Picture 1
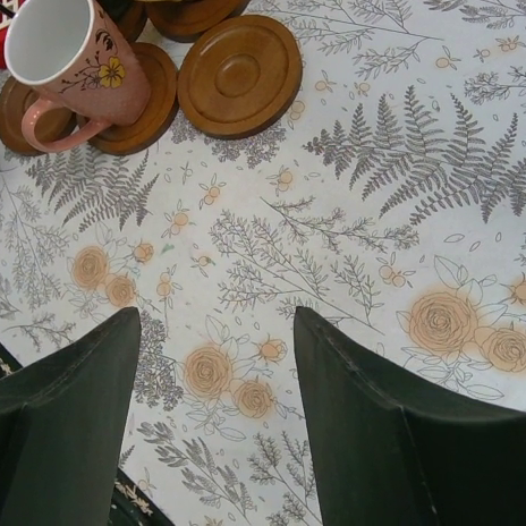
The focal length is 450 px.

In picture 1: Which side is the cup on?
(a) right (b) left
(b)
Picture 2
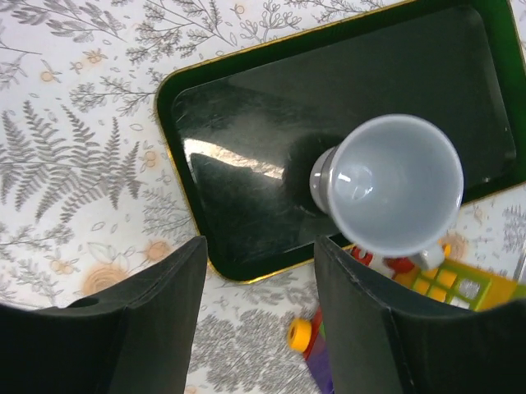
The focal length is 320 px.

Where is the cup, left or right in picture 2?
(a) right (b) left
(a)
